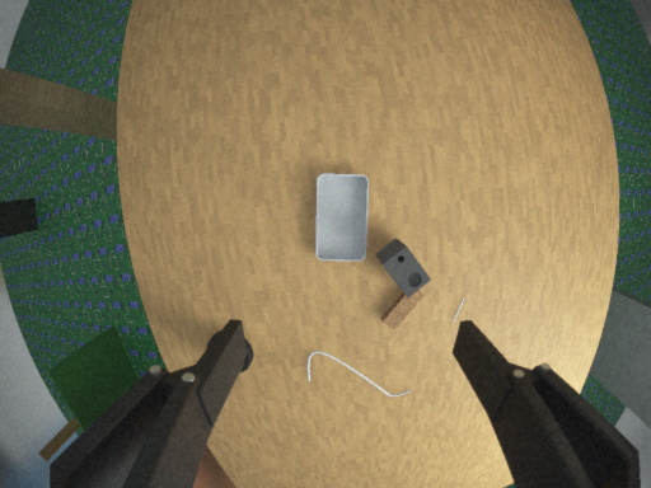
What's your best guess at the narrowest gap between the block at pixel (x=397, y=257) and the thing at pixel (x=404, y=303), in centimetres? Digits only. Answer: 1.3
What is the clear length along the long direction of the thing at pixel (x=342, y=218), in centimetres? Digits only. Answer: 12.6
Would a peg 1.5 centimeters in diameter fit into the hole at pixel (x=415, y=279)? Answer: Yep
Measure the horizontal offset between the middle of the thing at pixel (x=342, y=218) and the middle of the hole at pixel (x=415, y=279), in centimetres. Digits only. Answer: 13.0
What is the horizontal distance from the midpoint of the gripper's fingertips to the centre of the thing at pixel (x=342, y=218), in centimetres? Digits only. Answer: 3.6
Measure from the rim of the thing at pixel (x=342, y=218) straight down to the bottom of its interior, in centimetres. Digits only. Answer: 1.5
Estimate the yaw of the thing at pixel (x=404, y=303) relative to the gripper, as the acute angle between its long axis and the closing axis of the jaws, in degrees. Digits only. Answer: 54
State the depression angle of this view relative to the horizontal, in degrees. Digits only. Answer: 79
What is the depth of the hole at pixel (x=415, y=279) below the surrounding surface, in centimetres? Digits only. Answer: 0.7
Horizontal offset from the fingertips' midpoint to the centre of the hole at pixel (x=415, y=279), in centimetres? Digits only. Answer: 11.2
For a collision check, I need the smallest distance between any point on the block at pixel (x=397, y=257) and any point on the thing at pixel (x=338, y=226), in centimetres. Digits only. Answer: 1.7
